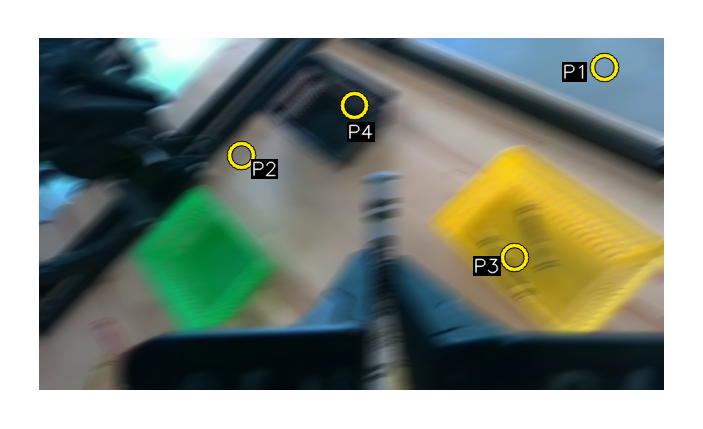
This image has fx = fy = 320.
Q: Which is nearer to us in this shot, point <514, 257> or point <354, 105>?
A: Point <514, 257> is closest.
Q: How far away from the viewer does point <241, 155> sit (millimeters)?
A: Estimated at 482 millimetres.
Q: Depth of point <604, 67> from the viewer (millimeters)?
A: Roughly 1257 millimetres.
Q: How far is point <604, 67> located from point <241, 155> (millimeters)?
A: Somewhere around 1488 millimetres.
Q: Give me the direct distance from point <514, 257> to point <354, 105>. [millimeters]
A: They're about 289 millimetres apart.
